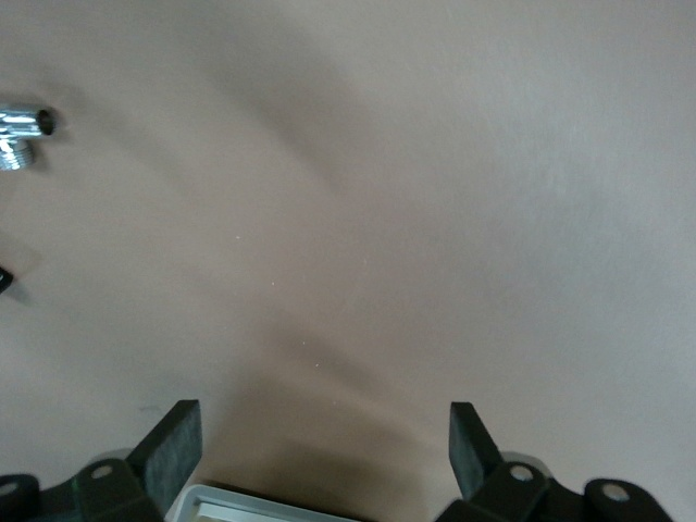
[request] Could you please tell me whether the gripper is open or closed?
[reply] The gripper is open, with a wide gap between its two fingers.
[request] State the lateral offset of the chrome fitting at pixel (22, 131) with respect to the gripper tips.
[reply] 18 cm to the left
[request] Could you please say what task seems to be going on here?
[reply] The exact task isn't clear, but the gripper isn't holding anything that can be seen and is over a mostly bare surface with a few objects at its edges.
[request] what depth is the chrome fitting at pixel (22, 131) at
[reply] 24 cm
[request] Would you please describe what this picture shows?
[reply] Two black gripper fingers reach in from the bottom over a plain, light greyish surface, with a pale-rimmed object partly visible between them and a shiny metal piece and a small dark object cut off at the left edge.
